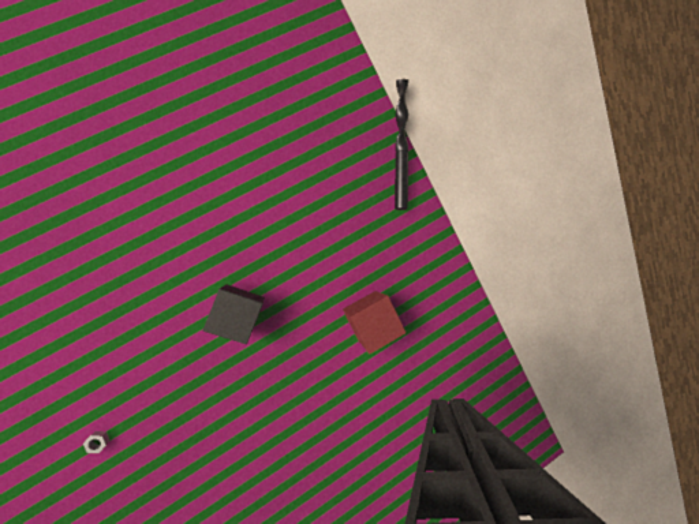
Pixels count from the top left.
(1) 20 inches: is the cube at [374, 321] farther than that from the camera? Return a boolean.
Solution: False
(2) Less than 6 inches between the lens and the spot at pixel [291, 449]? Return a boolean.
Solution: False
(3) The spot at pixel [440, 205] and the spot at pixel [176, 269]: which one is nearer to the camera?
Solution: spot at pixel [176, 269]
